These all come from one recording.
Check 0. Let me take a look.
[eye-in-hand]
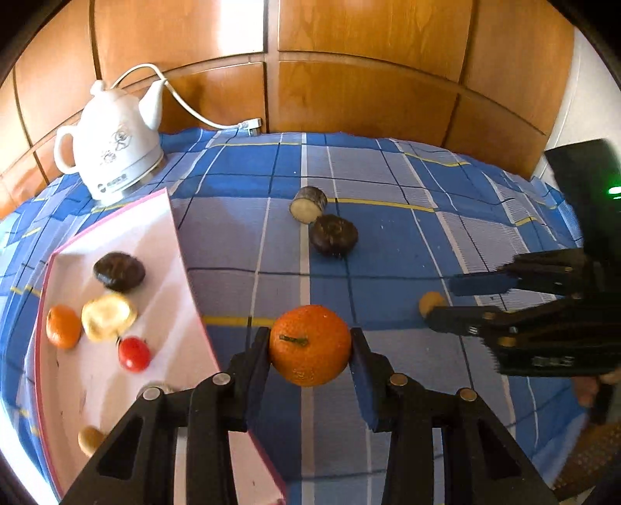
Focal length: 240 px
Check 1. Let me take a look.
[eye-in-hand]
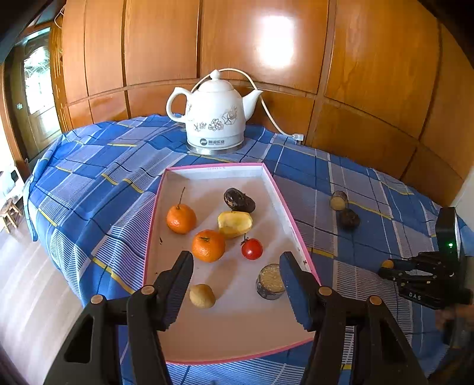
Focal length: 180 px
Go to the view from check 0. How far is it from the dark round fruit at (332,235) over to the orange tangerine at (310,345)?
approx. 126mm
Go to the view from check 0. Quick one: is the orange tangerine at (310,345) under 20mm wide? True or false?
false
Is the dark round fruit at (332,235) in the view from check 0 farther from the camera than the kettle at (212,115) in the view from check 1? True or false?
false
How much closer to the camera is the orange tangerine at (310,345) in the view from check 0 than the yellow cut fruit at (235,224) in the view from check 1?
137mm
